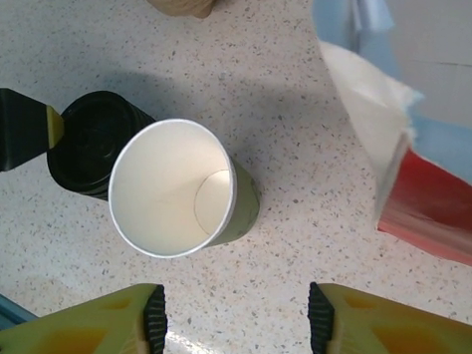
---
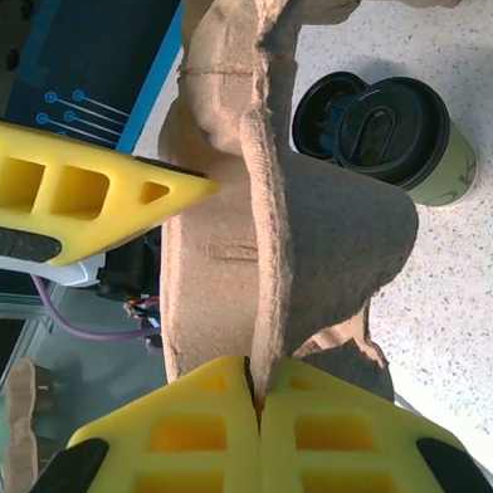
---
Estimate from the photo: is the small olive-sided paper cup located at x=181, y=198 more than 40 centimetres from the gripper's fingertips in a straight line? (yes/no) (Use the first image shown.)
No
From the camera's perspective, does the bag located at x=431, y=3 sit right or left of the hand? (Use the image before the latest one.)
Right
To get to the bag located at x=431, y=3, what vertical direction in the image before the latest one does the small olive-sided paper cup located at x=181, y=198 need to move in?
Up
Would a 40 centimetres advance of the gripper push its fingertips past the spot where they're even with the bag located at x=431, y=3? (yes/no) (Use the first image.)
Yes
